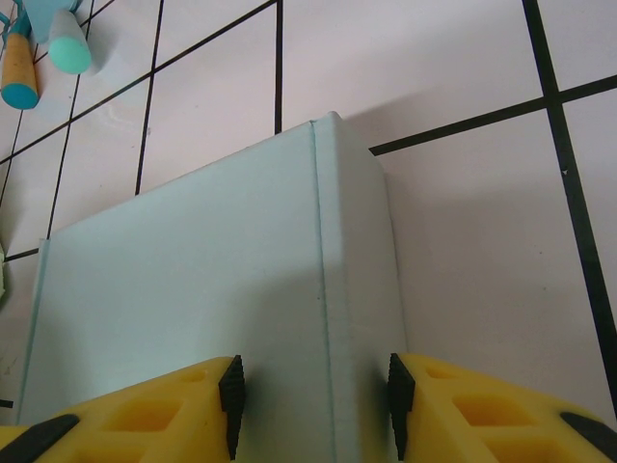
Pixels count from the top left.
### What forward distance along the tool axis separates the fingertips from the box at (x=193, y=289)?
0.025 meters in the pointing direction.

### gripper to the box: go left or go right?
The answer is left.

### Hand frame: the box's up/down offset from the tool axis?
You need 0.008 meters up.

